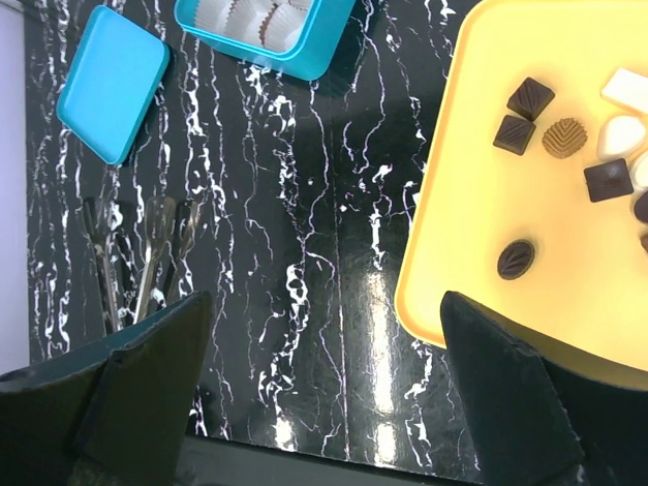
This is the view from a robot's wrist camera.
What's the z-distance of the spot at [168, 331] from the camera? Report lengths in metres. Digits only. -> 0.112
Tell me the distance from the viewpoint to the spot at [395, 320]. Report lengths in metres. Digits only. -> 0.386
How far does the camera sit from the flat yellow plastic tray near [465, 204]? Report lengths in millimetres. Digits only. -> 356
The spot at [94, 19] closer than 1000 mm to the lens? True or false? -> True.
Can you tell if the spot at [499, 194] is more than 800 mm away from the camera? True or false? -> False.
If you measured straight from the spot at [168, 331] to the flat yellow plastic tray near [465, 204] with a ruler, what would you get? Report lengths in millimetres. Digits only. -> 303
